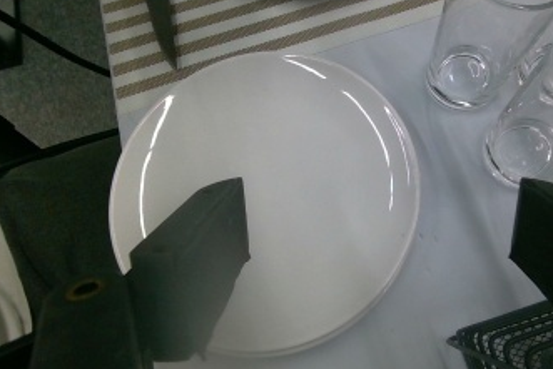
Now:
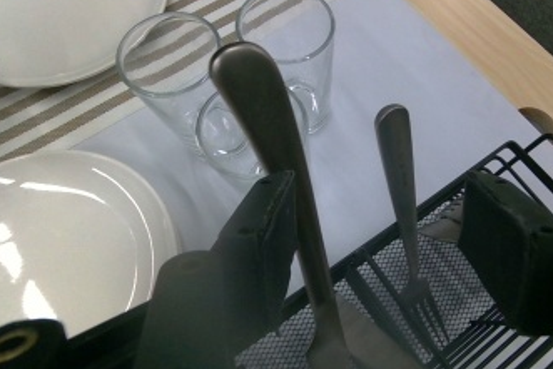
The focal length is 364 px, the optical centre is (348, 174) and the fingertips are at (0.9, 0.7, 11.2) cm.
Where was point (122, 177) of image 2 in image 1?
[367, 98]
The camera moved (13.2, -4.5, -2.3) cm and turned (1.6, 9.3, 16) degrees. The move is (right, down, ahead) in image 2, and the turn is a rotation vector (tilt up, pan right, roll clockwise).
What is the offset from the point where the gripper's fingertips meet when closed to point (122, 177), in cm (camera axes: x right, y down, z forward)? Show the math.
In image 1: (367, 98)
Lens distortion: small
With the camera's turn undone = (367, 98) rotated by (-1.6, -9.3, -16) degrees = (288, 114)
Shift in x = 288 − 122 = 166 px
Pixels from centre = 288 − 348 = -60 px
Depth = (focal length × move right − pixels from centre × move ahead) / shift = (364 × 13.2 − (-60) × (-2.3)) / 166 = (4804.8 − 138) / 166 = 4666.8 / 166 = 28.1 cm
Right of the camera ≈ -17.6 cm
Down from the camera ≈ 0.3 cm
From the fingertips = (right, down, depth) − fingertips = (-17.6, 0.3, 28.1) − (0.9, 0.7, 11.2) = (-18.5, -0.4, 16.9) cm
If I closed now, would that point be between the fingertips? no
